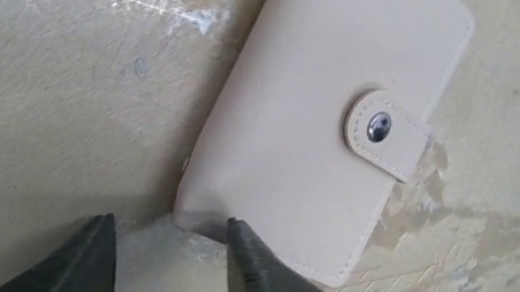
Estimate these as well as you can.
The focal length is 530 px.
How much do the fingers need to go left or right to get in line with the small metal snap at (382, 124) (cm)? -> Right by 6.6 centimetres.
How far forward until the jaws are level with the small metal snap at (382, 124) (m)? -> About 0.033 metres.
